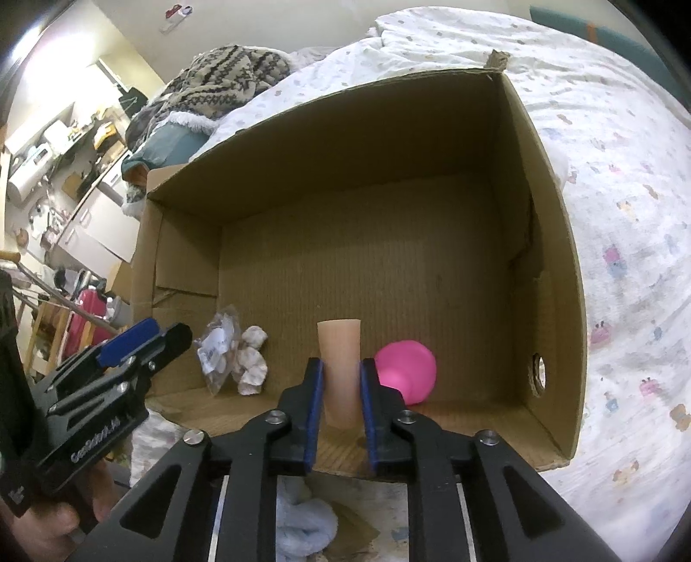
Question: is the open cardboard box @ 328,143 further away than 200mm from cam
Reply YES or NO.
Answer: NO

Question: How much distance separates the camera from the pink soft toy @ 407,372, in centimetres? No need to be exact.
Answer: 16cm

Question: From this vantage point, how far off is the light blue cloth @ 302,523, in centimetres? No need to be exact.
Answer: 11cm

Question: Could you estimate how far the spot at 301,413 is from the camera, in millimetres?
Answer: 83mm

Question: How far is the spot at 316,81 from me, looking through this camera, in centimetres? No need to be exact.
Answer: 58cm

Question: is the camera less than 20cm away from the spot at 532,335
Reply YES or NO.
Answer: YES

